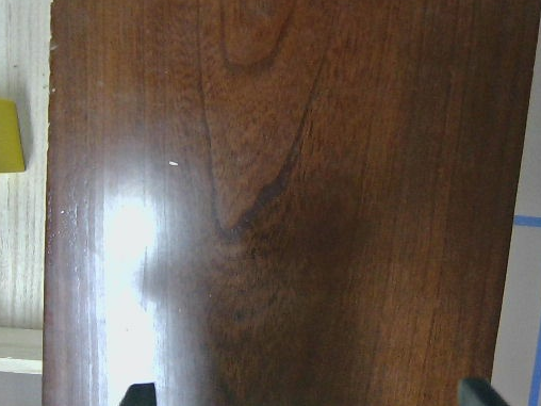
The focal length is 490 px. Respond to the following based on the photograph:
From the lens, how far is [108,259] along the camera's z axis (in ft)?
0.88

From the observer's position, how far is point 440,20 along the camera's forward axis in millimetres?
260

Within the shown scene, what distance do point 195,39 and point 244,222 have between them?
99 mm

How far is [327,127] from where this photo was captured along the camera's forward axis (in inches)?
10.40

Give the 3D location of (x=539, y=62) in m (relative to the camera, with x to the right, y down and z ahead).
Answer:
(0.258, -0.135, 0.479)

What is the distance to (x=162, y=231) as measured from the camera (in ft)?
0.88

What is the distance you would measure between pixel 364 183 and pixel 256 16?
104mm

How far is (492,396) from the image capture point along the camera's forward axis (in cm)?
13.0

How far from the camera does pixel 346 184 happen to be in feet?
0.88

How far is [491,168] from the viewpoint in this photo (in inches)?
10.56

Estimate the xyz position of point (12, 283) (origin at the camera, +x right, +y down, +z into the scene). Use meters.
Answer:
(-0.187, 0.059, 0.354)

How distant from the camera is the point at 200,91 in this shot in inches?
10.27

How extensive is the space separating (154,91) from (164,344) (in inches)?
5.46

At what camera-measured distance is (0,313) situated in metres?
0.36

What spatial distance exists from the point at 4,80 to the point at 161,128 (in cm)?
15.4

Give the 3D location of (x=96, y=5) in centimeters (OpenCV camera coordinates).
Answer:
(-9.0, -10.2, 25.6)

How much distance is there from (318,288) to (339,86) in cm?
10.9

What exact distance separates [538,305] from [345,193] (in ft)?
1.15
